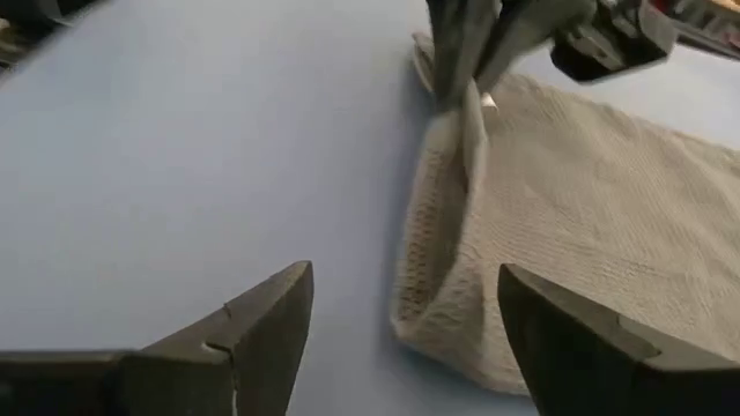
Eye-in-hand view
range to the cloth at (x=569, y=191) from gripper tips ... 141 millimeters
